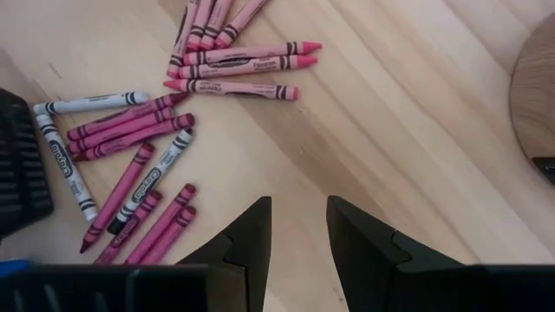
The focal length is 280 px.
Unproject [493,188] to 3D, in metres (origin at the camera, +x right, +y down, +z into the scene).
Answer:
(0.137, 0.019, 0.175)

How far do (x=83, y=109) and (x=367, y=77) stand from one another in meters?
0.197

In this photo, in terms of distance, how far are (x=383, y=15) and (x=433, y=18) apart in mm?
31

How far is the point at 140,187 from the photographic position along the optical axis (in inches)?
7.42

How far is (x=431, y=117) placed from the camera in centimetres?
17.9

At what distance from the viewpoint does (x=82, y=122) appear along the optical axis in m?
0.202

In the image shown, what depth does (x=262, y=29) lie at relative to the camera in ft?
0.624

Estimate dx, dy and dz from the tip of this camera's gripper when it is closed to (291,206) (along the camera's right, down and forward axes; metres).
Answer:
(-0.001, 0.014, 0.077)

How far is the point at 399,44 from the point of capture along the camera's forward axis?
182 mm

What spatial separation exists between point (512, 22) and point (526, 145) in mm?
79

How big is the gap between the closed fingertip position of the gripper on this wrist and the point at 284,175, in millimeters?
78

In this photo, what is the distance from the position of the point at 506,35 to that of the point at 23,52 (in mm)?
335

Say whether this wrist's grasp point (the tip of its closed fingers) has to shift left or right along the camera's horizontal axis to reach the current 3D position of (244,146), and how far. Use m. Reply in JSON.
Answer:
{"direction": "left", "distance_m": 0.032}

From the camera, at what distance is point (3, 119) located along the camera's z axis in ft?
0.571

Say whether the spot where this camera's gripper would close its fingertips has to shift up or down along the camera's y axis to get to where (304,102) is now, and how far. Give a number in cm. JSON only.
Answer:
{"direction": "up", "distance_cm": 5.6}

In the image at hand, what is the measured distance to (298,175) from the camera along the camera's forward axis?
18.6 cm

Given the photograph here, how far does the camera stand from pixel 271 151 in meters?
0.188

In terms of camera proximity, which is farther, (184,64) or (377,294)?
(184,64)

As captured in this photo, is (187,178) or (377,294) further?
(187,178)

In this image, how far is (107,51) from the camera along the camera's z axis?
0.658ft

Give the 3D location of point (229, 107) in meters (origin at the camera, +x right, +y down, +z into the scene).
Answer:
(-0.033, -0.035, 0.192)

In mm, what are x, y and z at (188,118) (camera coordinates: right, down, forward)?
(-60, -27, 188)

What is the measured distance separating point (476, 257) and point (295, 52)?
175mm
